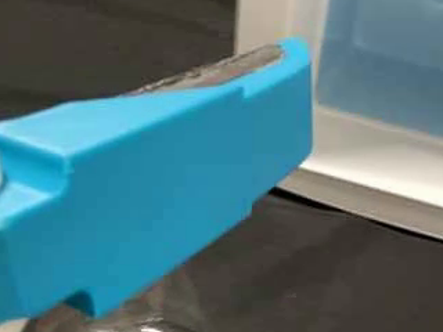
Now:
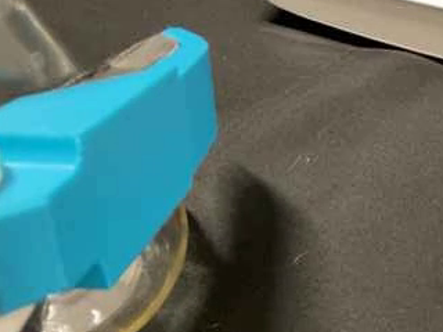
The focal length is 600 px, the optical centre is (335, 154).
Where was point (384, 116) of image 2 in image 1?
[340, 262]
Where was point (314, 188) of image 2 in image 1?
[299, 315]
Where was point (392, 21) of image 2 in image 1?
[343, 194]
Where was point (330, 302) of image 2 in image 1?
out of view
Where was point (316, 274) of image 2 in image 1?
out of view
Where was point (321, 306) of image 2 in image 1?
out of view
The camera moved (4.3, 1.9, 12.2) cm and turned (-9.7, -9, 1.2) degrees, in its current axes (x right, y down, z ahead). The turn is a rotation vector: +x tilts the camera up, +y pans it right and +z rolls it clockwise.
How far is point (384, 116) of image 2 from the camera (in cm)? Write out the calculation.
Same point in image 1: (340, 262)
Lens distortion: small
With the camera's turn undone = (340, 262) rotated by (9.7, 9, -1.2) degrees = (436, 159)
Disparity in x = 436 - 384 = 52 px
Pixels from centre = 436 - 335 = 101 px
Depth = (focal length · move right - pixels from centre · move ahead) / disparity = (600 · 4.3 - 101 · 12.2) / 52 = (2580 - 1232.2) / 52 = 1347.8 / 52 = 25.9 cm
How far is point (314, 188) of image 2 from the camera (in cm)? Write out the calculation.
Same point in image 1: (299, 315)
Lens distortion: small
With the camera's turn undone = (299, 315) rotated by (9.7, 9, -1.2) degrees = (396, 210)
Disparity in x = 396 - 314 = 82 px
Pixels from centre = 396 - 335 = 61 px
Depth = (focal length · move right - pixels from centre · move ahead) / disparity = (600 · 4.3 - 61 · 12.2) / 82 = (2580 - 744.2) / 82 = 1835.8 / 82 = 22.4 cm
